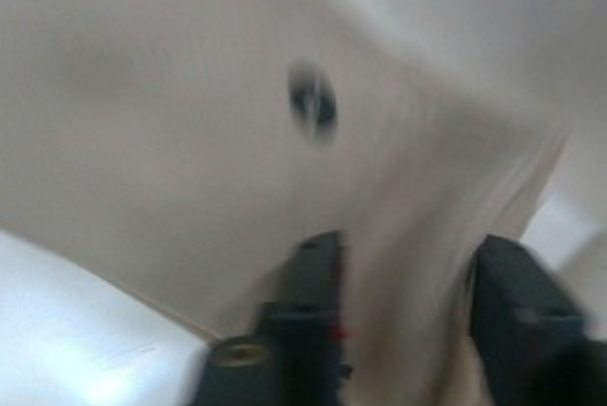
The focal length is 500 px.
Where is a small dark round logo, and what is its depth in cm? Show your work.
Pixel: (311, 93)
Edges: (312, 66), (312, 140)
Size in the image = 140 - 66 = 74 px
Real size ≈ 2.0 cm
Distance from the camera = focal length · real size / size in the image = 500 · 2.0 / 74 = 13.5 cm
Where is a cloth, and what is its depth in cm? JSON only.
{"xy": [84, 114], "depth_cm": 12.6}
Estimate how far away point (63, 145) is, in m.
0.128
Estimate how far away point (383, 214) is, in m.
0.126
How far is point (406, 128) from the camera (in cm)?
13.5
